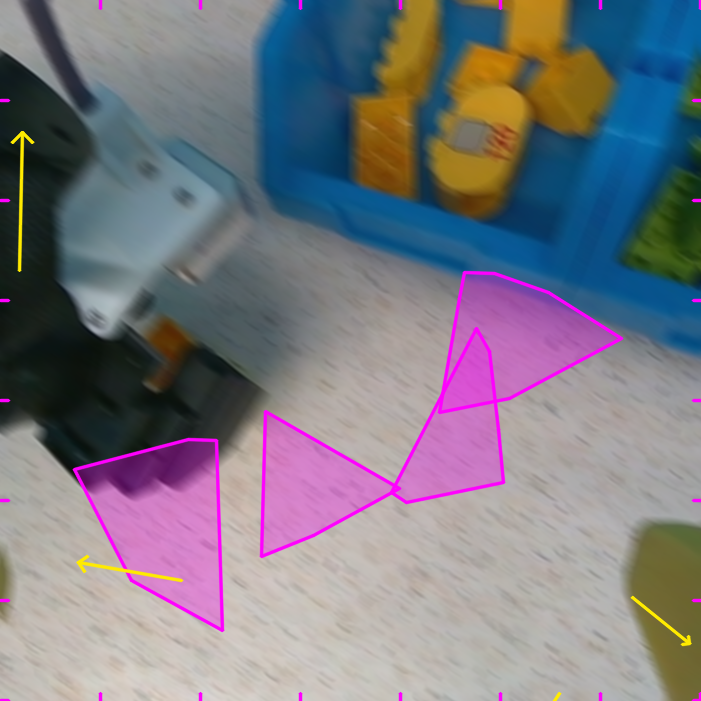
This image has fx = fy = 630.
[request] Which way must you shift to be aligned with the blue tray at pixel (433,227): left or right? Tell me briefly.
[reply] For the blue tray at pixel (433,227), it's right.
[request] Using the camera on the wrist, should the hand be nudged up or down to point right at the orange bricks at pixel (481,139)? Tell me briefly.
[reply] The answer is up.
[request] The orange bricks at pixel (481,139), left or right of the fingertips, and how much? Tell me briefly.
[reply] For the orange bricks at pixel (481,139): 8.5cm right.
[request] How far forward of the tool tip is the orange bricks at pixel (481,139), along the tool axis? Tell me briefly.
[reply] I'd say 25.4cm.
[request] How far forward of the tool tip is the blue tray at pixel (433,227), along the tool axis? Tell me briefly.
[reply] 20.6cm from the fingertips.
